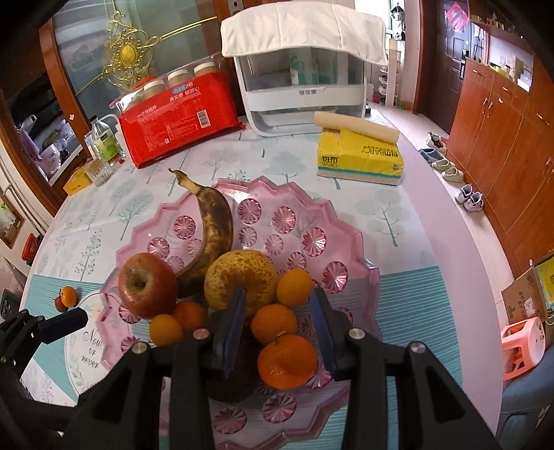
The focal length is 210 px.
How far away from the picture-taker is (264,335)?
0.518 ft

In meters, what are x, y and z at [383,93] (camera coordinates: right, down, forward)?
(1.446, -1.968, 2.125)

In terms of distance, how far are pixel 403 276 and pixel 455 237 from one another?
0.119 m

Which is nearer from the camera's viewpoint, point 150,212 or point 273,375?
point 273,375

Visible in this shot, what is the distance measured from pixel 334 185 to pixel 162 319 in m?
0.286

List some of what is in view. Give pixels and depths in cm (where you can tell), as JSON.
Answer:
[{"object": "leafy mandarin", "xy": [286, 360], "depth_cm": 12.5}, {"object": "pink stool", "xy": [523, 343]}]

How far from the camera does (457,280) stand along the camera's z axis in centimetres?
19.3

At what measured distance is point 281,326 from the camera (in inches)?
6.26

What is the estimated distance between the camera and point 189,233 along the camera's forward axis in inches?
9.54

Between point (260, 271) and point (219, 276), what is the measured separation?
0.036m

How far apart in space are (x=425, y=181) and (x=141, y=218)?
0.514 m

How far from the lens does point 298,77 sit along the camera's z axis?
30.8 cm

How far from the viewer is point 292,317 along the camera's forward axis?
16.7 cm

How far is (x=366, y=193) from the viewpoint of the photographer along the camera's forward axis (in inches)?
11.50

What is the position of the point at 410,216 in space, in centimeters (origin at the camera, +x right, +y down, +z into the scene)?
(18.9, -3.1, 25.8)

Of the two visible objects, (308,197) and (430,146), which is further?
(430,146)

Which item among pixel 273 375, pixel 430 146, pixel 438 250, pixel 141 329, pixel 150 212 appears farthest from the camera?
pixel 430 146

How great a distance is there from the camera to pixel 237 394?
0.119 metres
